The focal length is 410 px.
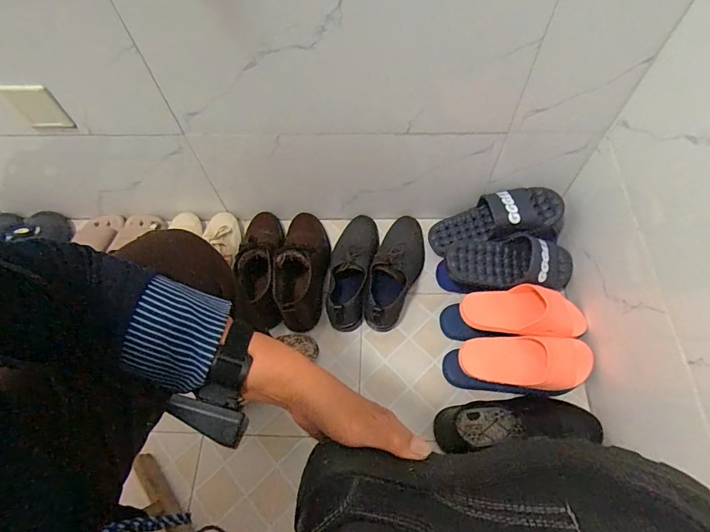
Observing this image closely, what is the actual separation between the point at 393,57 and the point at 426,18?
72mm

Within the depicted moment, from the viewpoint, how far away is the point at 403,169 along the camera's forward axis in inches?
33.15

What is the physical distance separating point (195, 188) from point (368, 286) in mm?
460

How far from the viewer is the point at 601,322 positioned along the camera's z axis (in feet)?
2.528

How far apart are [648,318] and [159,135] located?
0.960m

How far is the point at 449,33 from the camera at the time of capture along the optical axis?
0.588m

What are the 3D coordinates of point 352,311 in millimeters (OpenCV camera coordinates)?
(-5, 89, 797)

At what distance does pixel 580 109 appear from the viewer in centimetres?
67.9

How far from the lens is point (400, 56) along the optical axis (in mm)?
620

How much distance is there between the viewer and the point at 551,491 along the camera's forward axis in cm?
26.3

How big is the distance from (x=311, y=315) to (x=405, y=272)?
22.0 cm

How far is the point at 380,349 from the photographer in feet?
2.772

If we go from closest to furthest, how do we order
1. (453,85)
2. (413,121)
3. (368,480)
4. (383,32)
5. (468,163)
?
(368,480) < (383,32) < (453,85) < (413,121) < (468,163)

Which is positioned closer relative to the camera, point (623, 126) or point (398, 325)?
point (623, 126)

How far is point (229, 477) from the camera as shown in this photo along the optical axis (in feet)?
2.477

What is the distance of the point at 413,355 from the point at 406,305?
11.1 cm

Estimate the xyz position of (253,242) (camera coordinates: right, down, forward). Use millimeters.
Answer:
(-209, -49, 833)

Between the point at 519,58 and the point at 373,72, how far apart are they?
0.714 ft

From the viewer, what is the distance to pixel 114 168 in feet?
2.882

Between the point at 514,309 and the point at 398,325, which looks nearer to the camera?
the point at 514,309

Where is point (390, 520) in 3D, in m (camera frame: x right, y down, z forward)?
(0.023, 0.168, 0.268)

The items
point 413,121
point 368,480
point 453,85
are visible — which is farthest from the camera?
point 413,121
